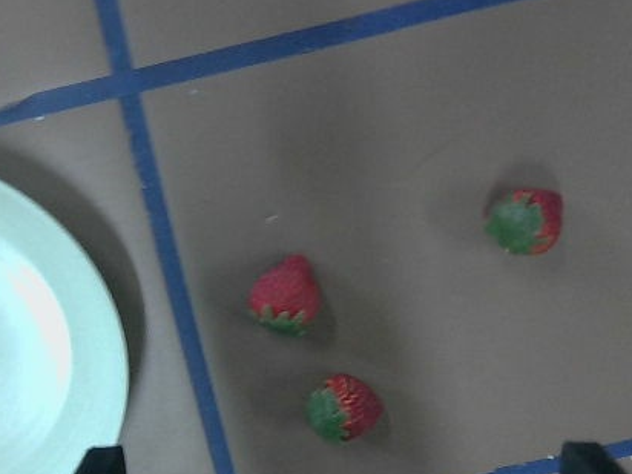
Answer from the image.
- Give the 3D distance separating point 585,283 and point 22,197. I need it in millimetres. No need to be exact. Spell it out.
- two hundred sixty-two millimetres
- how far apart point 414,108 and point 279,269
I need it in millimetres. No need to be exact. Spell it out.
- ninety-four millimetres
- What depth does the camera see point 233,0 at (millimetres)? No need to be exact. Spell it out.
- three hundred twelve millimetres
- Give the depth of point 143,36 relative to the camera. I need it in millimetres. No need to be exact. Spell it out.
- three hundred twelve millimetres
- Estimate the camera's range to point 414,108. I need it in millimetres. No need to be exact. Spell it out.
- three hundred twenty-eight millimetres
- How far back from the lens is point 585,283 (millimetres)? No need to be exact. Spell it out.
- three hundred fifty-three millimetres
